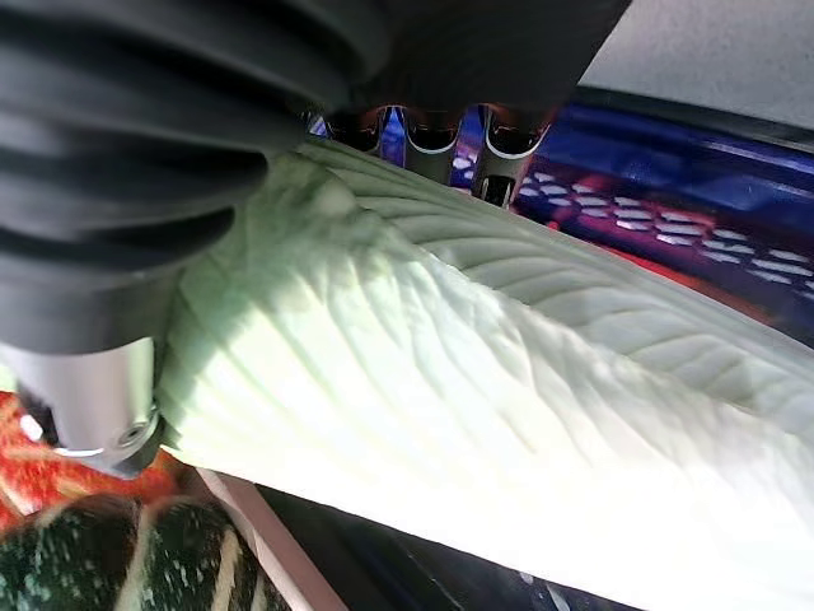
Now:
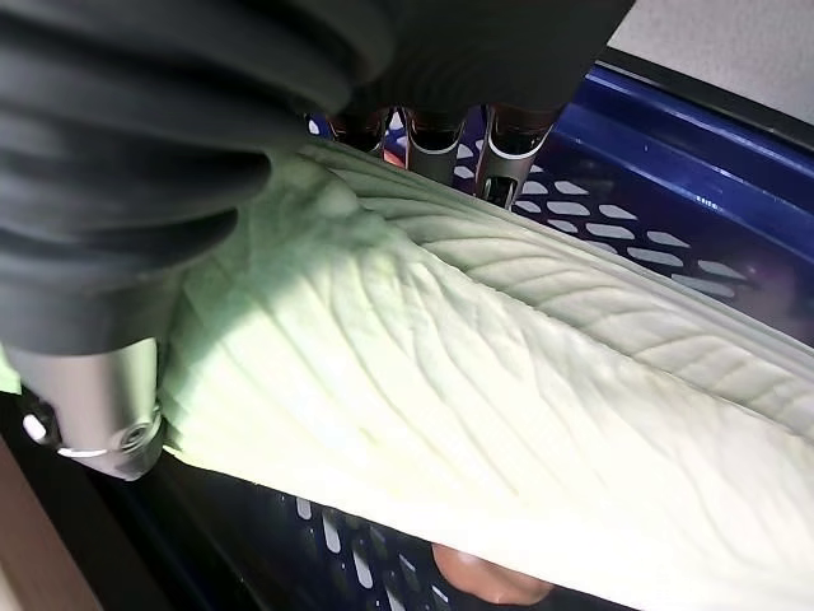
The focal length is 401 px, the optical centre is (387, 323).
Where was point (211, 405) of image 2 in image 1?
moved
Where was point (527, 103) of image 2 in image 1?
on the gripper
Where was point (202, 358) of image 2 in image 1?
moved
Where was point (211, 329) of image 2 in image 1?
moved
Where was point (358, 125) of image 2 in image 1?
on the gripper
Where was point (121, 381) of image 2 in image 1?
on the gripper
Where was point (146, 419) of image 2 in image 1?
on the gripper
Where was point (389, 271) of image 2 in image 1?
moved
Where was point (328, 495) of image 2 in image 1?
on the gripper
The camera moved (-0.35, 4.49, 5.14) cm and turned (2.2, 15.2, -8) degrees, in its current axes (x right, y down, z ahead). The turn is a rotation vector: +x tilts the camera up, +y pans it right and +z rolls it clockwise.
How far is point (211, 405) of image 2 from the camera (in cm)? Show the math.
Same point in image 1: it moved, so can't triangulate
Depth ≈ 8.7 cm
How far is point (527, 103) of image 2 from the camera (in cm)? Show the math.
Same point in image 1: it moves with the camera, so can't triangulate
Depth ≈ 9.1 cm
